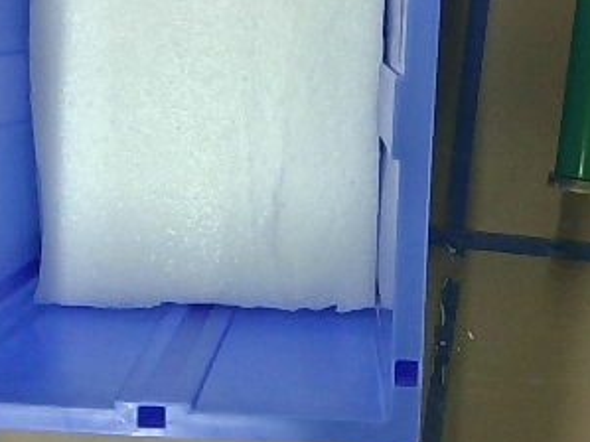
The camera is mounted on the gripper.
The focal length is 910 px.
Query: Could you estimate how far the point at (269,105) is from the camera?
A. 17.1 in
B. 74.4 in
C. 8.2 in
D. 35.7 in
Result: A
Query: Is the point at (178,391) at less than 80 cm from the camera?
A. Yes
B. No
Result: A
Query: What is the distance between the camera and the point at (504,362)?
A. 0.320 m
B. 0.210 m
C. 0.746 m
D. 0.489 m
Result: D
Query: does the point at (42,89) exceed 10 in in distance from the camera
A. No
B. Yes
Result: B
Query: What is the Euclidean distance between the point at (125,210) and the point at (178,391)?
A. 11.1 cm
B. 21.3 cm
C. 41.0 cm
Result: A
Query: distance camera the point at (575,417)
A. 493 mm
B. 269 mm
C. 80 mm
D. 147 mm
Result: A
